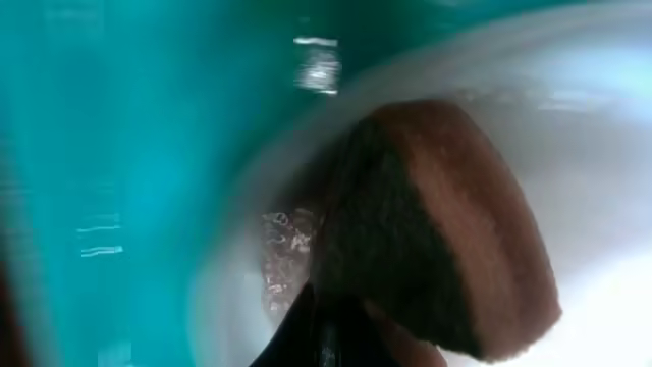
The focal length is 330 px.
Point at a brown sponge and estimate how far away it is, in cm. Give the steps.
Location: (429, 248)
Endpoints: (416, 337), (480, 130)
Size in the image = sqrt((480 - 416)**2 + (337 - 130)**2) = 217 px
Real size ~ 5.3 cm
Depth = focal length * real size / size in the image = 330 * 5.3 / 217 = 8.1 cm
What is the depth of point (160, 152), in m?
0.098
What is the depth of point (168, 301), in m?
0.126
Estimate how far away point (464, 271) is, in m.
0.071
